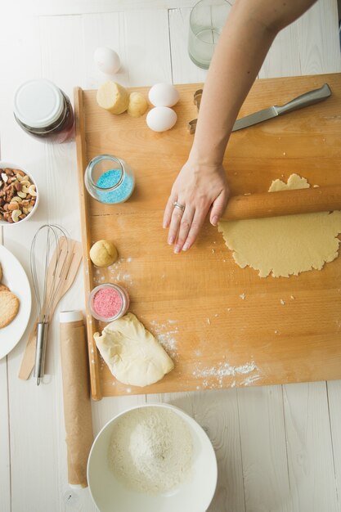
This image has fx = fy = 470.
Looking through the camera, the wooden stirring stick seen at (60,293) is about 88.8 cm away.
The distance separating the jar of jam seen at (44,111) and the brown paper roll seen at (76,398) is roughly 49.8 cm.
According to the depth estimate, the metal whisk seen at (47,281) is 88.4 cm from the camera.
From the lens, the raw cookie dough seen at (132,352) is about 81.0 cm away.
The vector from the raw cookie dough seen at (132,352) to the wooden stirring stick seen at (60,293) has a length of 18.8 cm.
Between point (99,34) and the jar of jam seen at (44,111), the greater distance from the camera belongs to point (99,34).
